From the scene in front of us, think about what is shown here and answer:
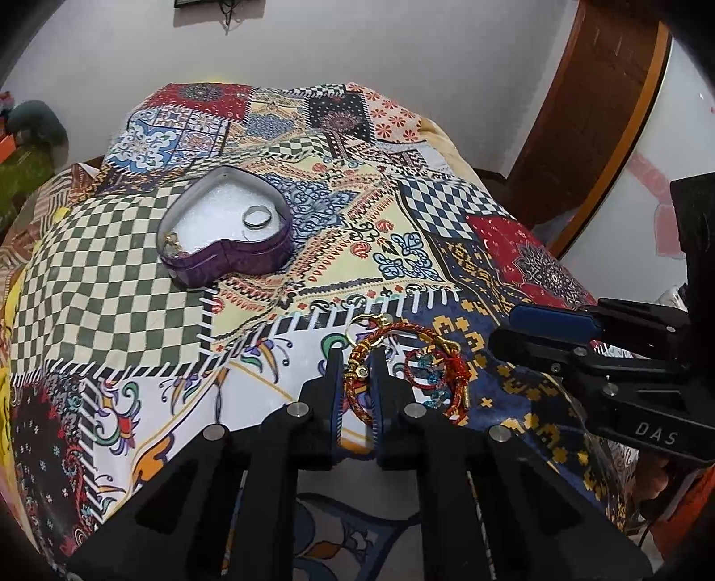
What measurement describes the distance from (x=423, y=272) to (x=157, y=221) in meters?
0.224

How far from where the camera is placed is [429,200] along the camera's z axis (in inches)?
10.60

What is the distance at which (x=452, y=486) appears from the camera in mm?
48

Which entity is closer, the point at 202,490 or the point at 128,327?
the point at 202,490

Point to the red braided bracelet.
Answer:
(364, 380)

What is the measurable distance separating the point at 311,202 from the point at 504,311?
19.2 centimetres

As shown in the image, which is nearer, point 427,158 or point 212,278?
point 212,278

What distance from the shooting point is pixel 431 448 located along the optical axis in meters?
0.062

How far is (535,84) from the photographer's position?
1.247m

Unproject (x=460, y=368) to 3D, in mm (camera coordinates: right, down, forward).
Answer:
(52, 41, 129)

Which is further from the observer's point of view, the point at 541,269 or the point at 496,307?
the point at 541,269

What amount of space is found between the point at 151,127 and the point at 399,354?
53.4 cm

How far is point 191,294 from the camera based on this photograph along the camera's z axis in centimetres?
16.8

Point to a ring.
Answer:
(257, 218)

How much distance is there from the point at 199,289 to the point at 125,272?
0.235ft

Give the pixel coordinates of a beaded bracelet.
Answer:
(431,371)

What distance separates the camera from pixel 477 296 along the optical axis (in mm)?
175

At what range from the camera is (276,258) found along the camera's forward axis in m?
0.182

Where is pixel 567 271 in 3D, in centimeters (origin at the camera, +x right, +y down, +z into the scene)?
(28.5, -2.2, 29.4)

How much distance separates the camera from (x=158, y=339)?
0.465 feet
